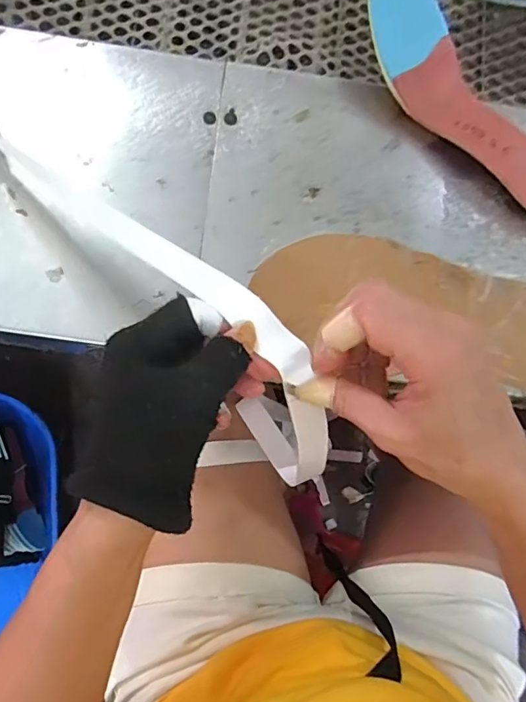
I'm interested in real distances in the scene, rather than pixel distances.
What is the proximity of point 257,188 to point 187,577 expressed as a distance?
32.2 cm

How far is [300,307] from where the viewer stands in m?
0.37

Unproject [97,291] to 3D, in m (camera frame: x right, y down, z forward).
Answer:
(-0.120, -0.042, 0.355)

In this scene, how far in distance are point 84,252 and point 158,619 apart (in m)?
0.30

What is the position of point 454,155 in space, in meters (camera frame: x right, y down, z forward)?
(0.144, -0.145, 0.411)

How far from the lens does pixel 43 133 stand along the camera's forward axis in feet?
1.26

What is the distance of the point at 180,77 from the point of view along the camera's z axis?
0.41m

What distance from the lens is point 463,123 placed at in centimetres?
41.3

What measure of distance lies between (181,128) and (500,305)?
27.2 cm

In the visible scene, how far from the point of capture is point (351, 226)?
39.2cm

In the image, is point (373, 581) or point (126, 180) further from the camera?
point (373, 581)

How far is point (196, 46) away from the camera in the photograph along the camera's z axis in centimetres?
43.5

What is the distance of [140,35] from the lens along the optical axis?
0.43m

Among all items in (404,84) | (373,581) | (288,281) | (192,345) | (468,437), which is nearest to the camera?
(468,437)

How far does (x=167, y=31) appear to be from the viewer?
1.435ft

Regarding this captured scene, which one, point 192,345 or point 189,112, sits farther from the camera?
point 189,112

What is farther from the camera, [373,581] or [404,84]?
[373,581]

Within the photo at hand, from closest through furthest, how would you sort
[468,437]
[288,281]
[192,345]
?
[468,437]
[192,345]
[288,281]

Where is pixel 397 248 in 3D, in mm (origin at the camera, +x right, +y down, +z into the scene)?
(98, -74, 391)

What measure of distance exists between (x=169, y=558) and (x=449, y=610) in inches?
10.30

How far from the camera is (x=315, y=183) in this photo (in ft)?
1.30

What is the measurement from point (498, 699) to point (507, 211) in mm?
406

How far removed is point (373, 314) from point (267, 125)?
9.28 inches
